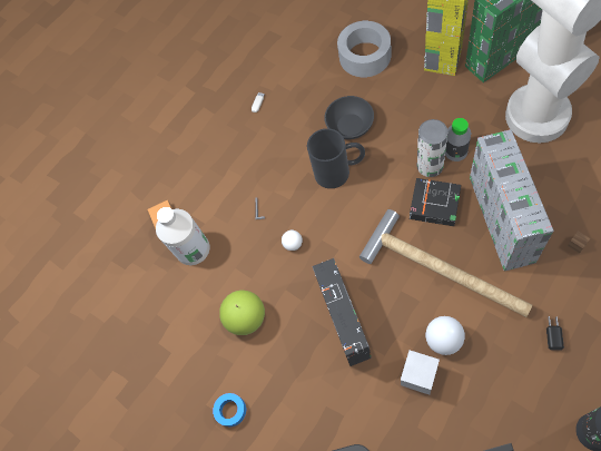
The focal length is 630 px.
Based on this photo, what's the distance between the box at (x=446, y=19) and the bowl at (x=350, y=116) (m)? Tell me briefly.
My estimate is 0.28 m.
For this image, is the spot at (x=9, y=280) less than 2 m away from the camera? Answer yes or no.
Yes
Compute the depth of the box at (x=446, y=19) in camera coordinates. In m, please. Tell me briefly.
The camera is 1.19 m from the box at (x=446, y=19).
What is the Euclidean distance between the spot at (x=26, y=449) and the spot at (x=526, y=140) (m)? Tell me briefly.
Best guess: 1.10 m.
Kindly provide the distance between the spot at (x=454, y=194) and the spot at (x=9, y=280). In m, please. Tell me briefly.
Roughly 0.90 m.
How far away does the spot at (x=26, y=449) sit from the point where this was shot (m)? Tell me briefly.
Depth: 1.14 m.
How far back from the lens is the spot at (x=488, y=221) (m)? Tell me briefly.
The spot at (x=488, y=221) sits about 1.17 m away.
